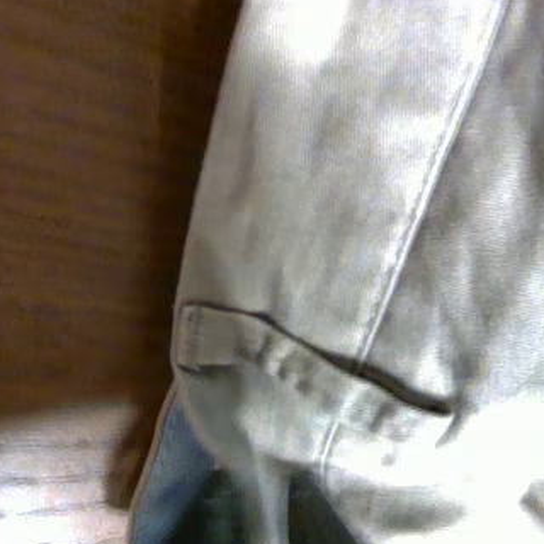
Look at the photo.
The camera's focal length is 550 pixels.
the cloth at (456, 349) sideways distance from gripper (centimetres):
3.6 right
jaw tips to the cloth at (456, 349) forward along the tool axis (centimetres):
1.6
